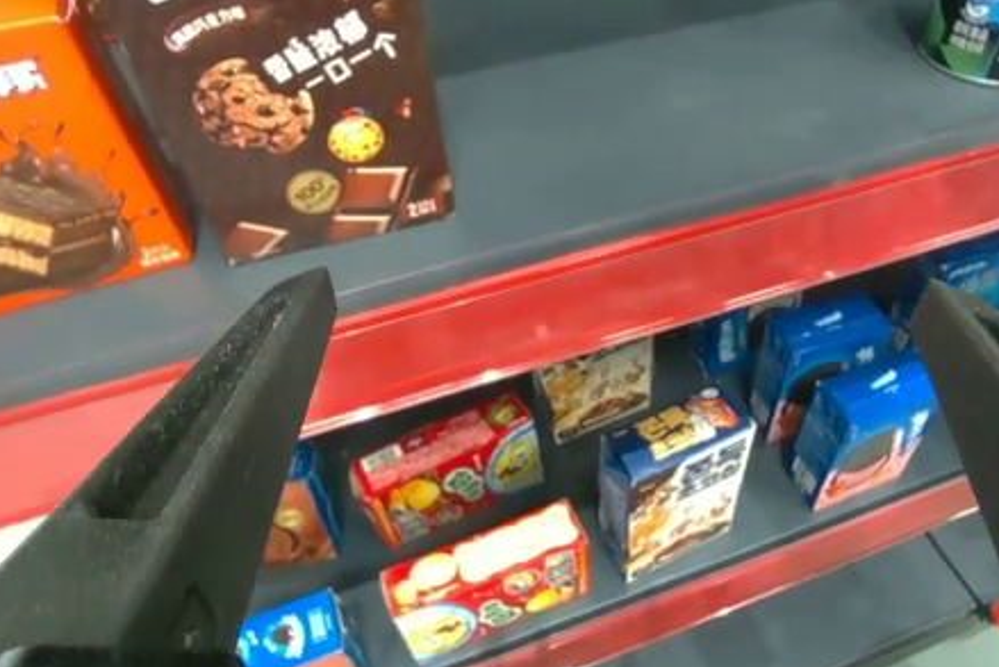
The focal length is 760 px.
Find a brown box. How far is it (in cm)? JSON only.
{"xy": [262, 19], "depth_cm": 21.1}
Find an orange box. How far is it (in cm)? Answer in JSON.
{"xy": [5, 210], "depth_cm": 23.3}
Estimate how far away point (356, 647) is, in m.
0.539
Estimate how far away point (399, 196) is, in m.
0.273
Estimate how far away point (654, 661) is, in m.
0.888
